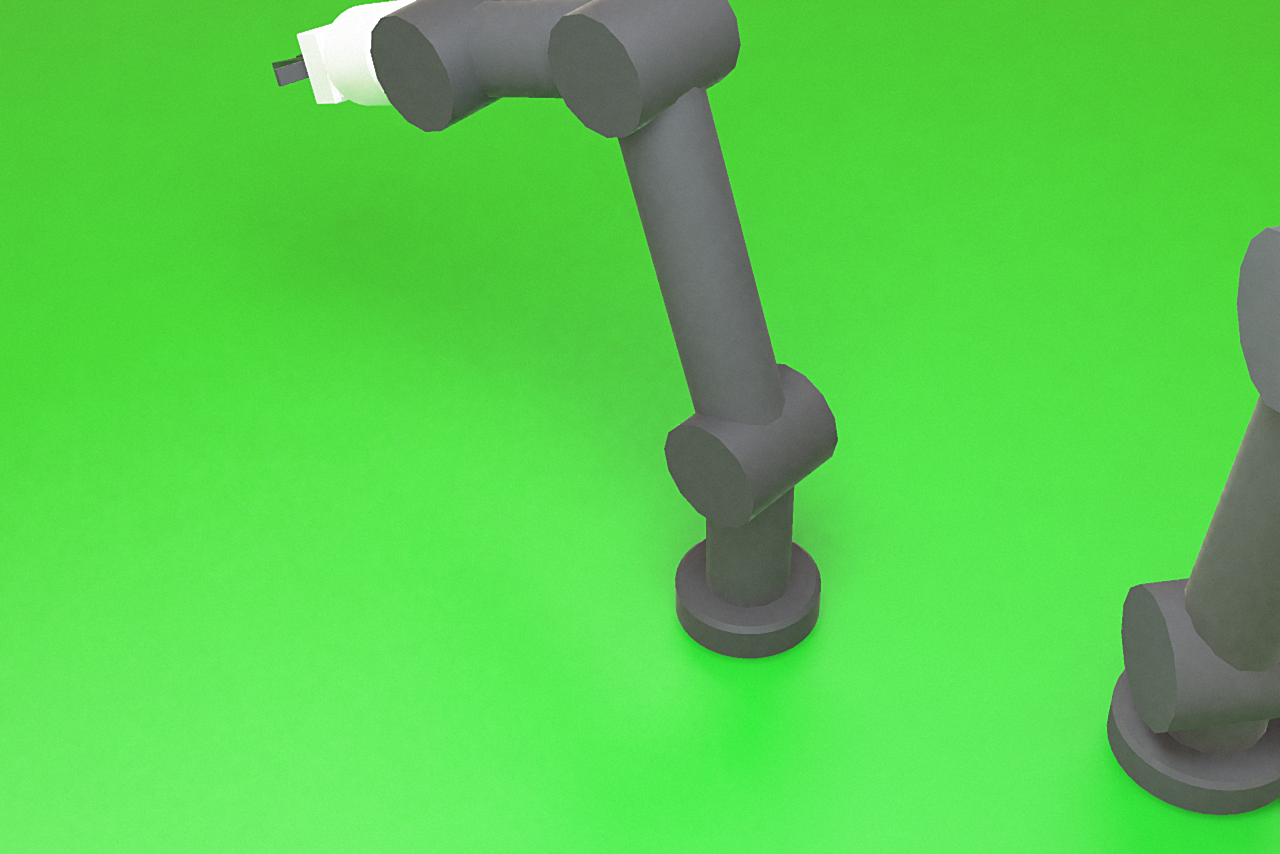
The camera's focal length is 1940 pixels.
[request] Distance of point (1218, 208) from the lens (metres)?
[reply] I'd estimate 1.89 m.
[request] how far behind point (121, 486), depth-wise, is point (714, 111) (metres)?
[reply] 0.42 m more distance.
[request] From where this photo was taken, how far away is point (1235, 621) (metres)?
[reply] Roughly 1.25 m.
